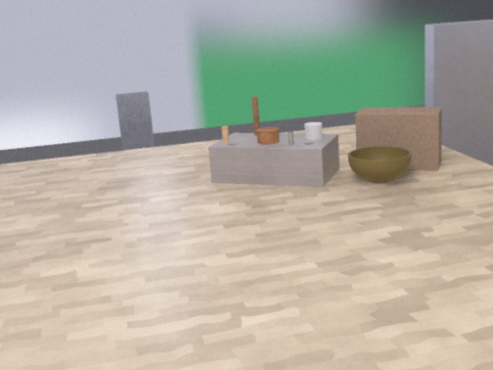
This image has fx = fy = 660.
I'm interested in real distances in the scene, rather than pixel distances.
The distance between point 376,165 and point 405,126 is 111 millimetres.
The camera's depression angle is 16 degrees.
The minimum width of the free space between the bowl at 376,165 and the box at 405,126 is 12 millimetres.
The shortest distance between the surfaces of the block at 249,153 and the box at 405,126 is 27 millimetres.
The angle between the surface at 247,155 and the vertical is 0 degrees.
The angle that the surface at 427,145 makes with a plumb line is 0 degrees.
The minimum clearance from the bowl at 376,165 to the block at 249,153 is 28 millimetres.
